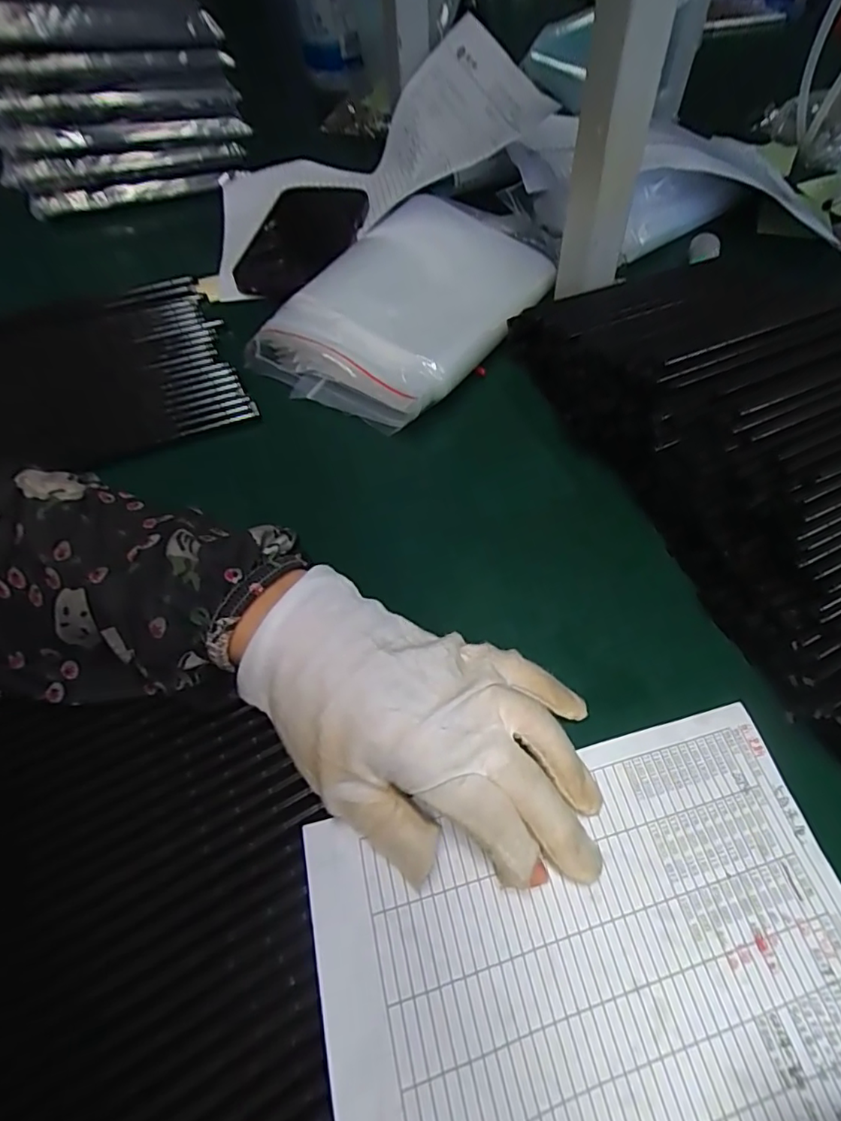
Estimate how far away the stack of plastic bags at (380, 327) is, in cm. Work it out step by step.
Edge pixels: (479, 211), (294, 397)
True size ≈ 19.0 cm
Size in the image = √((479 - 294)² + (397 - 211)²) = 262 px
Focal length ≈ 560 px
Depth = focal length × true size / size in the image = 560 × 19.0 / 262 = 40.6 cm
